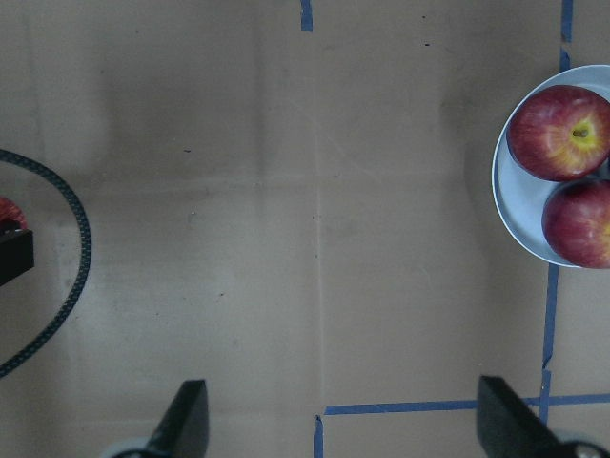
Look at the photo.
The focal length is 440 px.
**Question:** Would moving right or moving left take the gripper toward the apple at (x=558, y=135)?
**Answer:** Right

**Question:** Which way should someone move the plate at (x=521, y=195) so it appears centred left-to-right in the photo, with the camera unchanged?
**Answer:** Left

